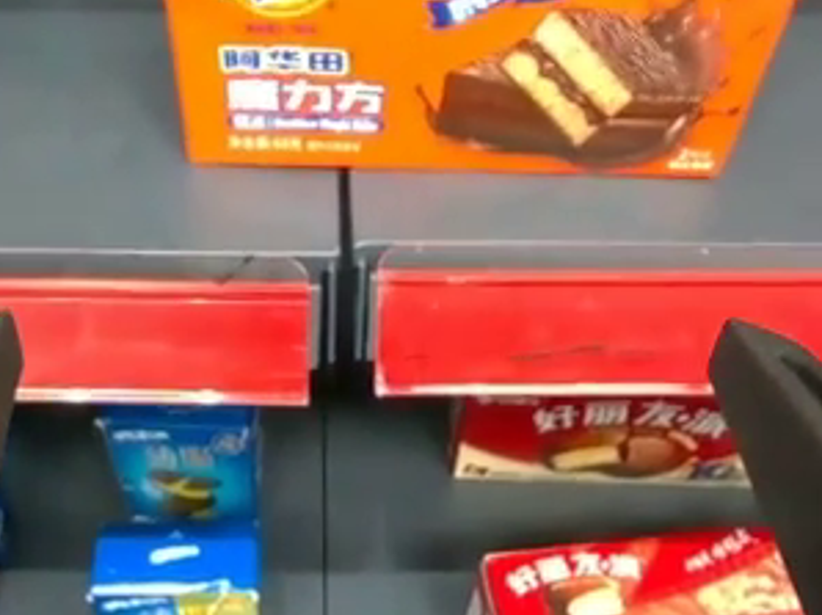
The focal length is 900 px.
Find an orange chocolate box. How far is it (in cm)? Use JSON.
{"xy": [492, 15], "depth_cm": 27.2}
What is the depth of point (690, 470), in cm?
68.1
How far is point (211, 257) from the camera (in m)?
0.293
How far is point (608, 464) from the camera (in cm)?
68.0
